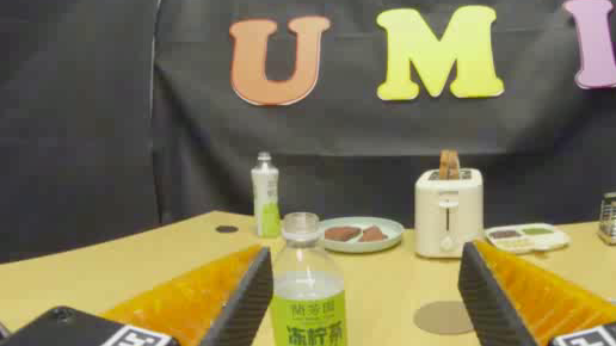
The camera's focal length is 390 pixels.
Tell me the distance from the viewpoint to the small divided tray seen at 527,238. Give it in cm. 63.4
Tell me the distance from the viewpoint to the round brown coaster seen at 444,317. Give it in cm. 41.4
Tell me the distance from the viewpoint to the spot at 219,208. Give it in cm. 108.6
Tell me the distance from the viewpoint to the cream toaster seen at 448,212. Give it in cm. 61.2
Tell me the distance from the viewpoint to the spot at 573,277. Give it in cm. 44.7
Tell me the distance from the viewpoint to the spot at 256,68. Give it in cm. 103.8
